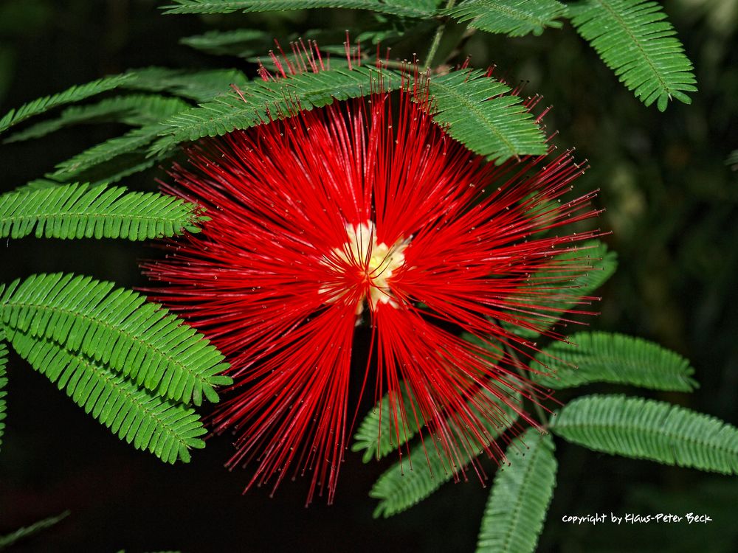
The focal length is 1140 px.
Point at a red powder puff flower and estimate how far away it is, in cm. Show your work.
Location: (367, 269)
Endpoints: (157, 298), (589, 236)
Apparent size = √((589 - 157)² + (298 - 236)²) = 436 px
Actual size ≈ 6.9 cm
Depth = focal length · actual size / apparent size = 1140 · 6.9 / 436 = 18.0 cm
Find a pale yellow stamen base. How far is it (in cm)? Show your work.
Location: (371, 269)
Endpoints: (364, 223), (375, 308)
Apparent size = √((375 - 364)² + (308 - 223)²) = 86 px
Actual size ≈ 1.4 cm
Depth = focal length · actual size / apparent size = 1140 · 1.4 / 86 = 18.6 cm
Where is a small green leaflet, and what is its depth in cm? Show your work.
Location: (613, 363)
Endpoints: (536, 357), (693, 369)
Apparent size = √((693 - 536)² + (369 - 357)²) = 157 px
Actual size ≈ 2.8 cm
Depth = focal length · actual size / apparent size = 1140 · 2.8 / 157 = 20.3 cm
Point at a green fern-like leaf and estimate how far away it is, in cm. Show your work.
Location: (269, 102)
Endpoints: (153, 144), (390, 74)
Apparent size = √((390 - 153)² + (144 - 74)²) = 247 px
Actual size ≈ 3.6 cm
Depth = focal length · actual size / apparent size = 1140 · 3.6 / 247 = 16.6 cm
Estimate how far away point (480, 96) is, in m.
0.164
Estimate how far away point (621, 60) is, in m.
0.166
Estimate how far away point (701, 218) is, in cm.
30.3
